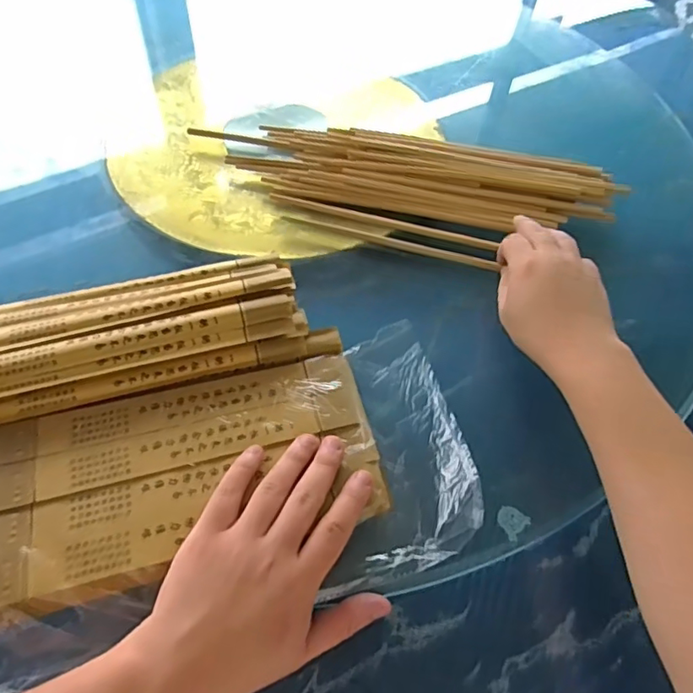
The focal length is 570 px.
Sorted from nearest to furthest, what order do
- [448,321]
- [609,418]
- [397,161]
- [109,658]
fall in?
[109,658] < [609,418] < [448,321] < [397,161]

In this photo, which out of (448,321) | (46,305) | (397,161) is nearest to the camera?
(46,305)

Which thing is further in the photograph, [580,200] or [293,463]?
[580,200]

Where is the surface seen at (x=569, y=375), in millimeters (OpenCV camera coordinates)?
(160, 21, 404)

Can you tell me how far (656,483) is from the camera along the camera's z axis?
336mm

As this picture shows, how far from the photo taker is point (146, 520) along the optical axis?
36.4 centimetres

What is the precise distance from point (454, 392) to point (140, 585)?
279 mm

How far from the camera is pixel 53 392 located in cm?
39.8

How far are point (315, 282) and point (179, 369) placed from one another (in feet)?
0.493

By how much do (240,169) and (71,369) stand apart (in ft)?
0.926

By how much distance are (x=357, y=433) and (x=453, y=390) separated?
12.0cm

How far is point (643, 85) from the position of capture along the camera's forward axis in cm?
72.9

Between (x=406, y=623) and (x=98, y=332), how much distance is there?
11.70 inches

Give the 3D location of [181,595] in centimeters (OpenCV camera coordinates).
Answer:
(-9.4, 14.2, 32.3)

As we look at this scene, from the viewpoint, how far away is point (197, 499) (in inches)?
14.77

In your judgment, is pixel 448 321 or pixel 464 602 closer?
pixel 464 602

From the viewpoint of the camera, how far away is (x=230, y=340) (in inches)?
16.50

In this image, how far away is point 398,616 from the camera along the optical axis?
0.390 metres

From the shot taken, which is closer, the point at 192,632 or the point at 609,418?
the point at 192,632

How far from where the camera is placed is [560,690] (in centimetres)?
36.8

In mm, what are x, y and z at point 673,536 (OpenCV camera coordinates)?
(185, 107, 317)

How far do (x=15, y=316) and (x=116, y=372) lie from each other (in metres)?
0.091

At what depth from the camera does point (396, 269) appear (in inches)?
21.00
